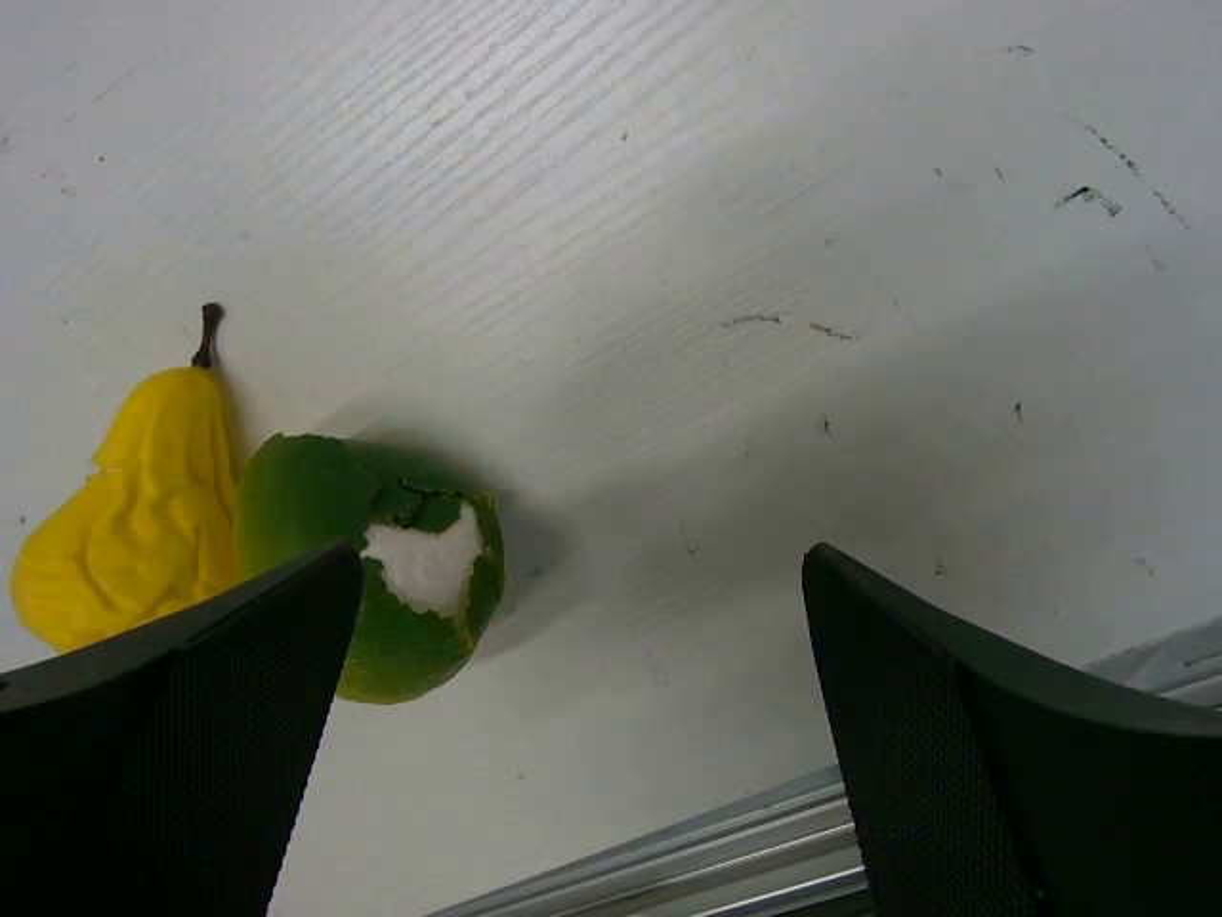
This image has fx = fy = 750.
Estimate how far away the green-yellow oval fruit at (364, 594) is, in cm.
19.6
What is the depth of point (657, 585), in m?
0.23
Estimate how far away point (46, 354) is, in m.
0.24
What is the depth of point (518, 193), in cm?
20.2
